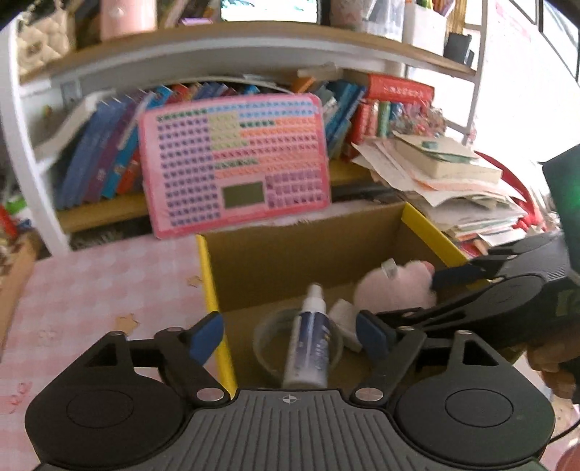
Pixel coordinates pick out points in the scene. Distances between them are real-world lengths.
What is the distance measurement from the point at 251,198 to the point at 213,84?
0.217 meters

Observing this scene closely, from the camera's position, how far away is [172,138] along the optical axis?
0.373 meters

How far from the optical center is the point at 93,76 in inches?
15.79

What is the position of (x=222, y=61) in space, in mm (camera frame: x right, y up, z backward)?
(-153, 420, -483)

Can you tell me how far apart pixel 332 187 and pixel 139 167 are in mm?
379

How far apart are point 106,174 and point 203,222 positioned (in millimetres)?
223

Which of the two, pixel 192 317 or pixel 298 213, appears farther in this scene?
pixel 298 213

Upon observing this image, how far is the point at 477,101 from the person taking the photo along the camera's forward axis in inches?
18.31

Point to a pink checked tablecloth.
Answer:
(90, 290)

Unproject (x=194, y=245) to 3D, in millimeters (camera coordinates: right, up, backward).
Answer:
(-151, 8, -404)

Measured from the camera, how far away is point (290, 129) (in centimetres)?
43.4

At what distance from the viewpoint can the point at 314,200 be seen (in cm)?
48.2

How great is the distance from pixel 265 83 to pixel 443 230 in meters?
0.400

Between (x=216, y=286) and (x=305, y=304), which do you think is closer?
(x=305, y=304)

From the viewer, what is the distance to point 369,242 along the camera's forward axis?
313 mm

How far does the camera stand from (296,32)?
0.318 metres

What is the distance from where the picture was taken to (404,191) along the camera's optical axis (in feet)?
1.310

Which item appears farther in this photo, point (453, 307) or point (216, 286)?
point (216, 286)
